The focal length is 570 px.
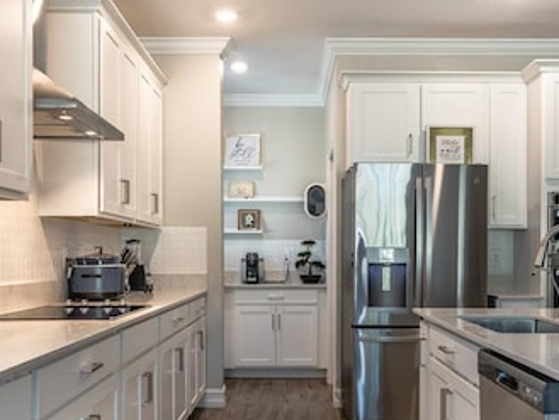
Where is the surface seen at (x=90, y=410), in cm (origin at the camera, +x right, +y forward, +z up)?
(-64, 191, -68)

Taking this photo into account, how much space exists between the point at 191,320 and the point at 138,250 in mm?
879

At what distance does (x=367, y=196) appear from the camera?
12.9 ft

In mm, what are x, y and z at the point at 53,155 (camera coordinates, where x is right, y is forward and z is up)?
(-1187, 3116, 277)

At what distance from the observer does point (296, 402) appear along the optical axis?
177 inches

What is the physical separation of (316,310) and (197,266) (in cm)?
142

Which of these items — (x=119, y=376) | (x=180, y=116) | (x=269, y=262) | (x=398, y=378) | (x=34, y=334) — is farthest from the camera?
(x=269, y=262)

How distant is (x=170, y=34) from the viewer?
452 cm

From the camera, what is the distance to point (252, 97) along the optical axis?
6.05 m

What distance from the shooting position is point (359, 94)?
4.34 meters

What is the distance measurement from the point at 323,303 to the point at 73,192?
287 centimetres

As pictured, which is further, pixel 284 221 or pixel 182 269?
pixel 284 221

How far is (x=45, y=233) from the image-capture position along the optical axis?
3.11m

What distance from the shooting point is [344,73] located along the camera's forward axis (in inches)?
173

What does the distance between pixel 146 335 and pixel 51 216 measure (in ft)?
2.96

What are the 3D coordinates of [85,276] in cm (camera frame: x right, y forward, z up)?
(-103, 307, -36)

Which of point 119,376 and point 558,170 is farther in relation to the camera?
point 558,170

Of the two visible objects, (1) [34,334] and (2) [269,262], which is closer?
(1) [34,334]

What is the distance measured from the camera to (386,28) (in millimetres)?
4360

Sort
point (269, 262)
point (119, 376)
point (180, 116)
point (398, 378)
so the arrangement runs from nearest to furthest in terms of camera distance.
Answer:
point (119, 376)
point (398, 378)
point (180, 116)
point (269, 262)

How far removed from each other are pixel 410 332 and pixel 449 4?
2.20 m

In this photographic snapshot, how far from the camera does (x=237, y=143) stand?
19.6ft

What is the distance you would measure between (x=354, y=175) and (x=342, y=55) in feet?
3.91
